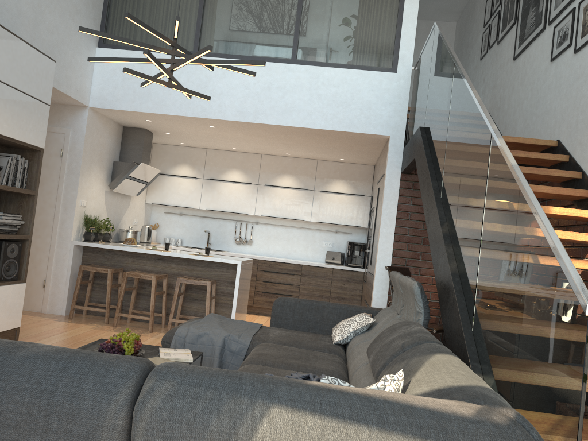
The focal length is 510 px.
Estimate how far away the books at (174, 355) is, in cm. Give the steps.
Opposite edges: (159, 353), (192, 356)
Physical span ≈ 20.7 cm
Span in pixels = sqrt((192 - 159)^2 + (356 - 353)^2) = 33 px
Depth = focal length * physical span / span in pixels = 510 * 20.7 / 33 = 319.9 cm
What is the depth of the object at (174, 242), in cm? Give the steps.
Opposite edges: (164, 241), (182, 242)
Physical span ≈ 28.6 cm
Span in pixels = sqrt((182 - 164)^2 + (242 - 241)^2) = 18 px
Depth = focal length * physical span / span in pixels = 510 * 28.6 / 18 = 810.3 cm
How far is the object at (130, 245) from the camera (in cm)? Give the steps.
Opposite edges: (122, 245), (140, 246)
Physical span ≈ 22.3 cm
Span in pixels = sqrt((140 - 122)^2 + (246 - 245)^2) = 18 px
Depth = focal length * physical span / span in pixels = 510 * 22.3 / 18 = 631.8 cm
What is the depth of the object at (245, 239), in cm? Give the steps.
Opposite edges: (240, 222), (240, 244)
Physical span ≈ 34.4 cm
Span in pixels = 244 - 222 = 22 px
Depth = focal length * physical span / span in pixels = 510 * 34.4 / 22 = 797.5 cm
